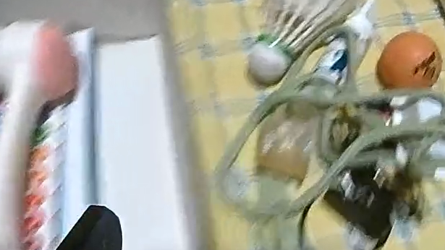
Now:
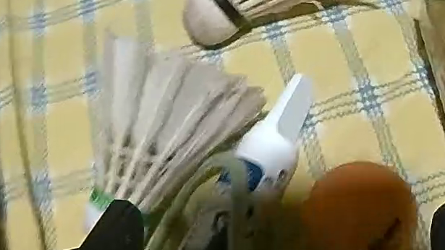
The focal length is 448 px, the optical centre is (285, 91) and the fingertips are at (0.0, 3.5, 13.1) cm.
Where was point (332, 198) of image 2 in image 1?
[400, 43]
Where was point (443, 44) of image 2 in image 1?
out of view
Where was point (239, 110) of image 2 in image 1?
[351, 0]
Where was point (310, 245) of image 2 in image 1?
[385, 72]
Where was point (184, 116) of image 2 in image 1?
out of view
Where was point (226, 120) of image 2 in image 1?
[344, 3]
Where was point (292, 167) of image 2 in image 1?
[370, 41]
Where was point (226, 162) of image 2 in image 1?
[338, 30]
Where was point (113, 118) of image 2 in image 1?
out of view
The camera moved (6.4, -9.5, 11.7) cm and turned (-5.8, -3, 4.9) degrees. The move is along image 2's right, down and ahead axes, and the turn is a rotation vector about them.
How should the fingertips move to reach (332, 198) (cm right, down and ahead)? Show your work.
Same point in image 1: (400, 43)
Lens distortion: small
Without the rotation = (400, 43) rotated by (5.8, 3, -4.9) degrees = (421, -16)
Disparity in y = -16 − 198 = -214 px
Pixels from centre = -16 − 91 = -107 px
Depth = (focal length × move down − pixels from centre × move ahead) ÷ disparity = (448 × (-9.5) − (-107) × 11.7) ÷ (-214) = (-4256 − (-1251.9)) ÷ (-214) = -3004.1 ÷ (-214) = 14.0 cm
Right of the camera = (x − centre x) × depth ÷ focal length = (332 − 285) × 14.0 ÷ 448 = 1.5 cm
Down from the camera = (y − centre y) × depth ÷ focal length = (198 − 91) × 14.0 ÷ 448 = 3.3 cm
From the fingertips = (right, down, depth) − fingertips = (1.5, 3.3, 14.0) − (0.0, 3.5, 13.1) = (1.5, -0.2, 0.9) cm
If I closed now, would that point be between the fingertips? maybe
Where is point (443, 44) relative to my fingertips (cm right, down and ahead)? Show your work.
Same point in image 1: out of view, so can't triangulate
Depth ≈ 16.8 cm
Right of the camera ≈ 6.2 cm
Down from the camera ≈ -1.9 cm
From the fingertips = (right, down, depth) − fingertips = (6.2, -1.9, 16.8) − (0.0, 3.5, 13.1) = (6.2, -5.4, 3.7) cm
If I closed now, would that point be between the fingertips? no
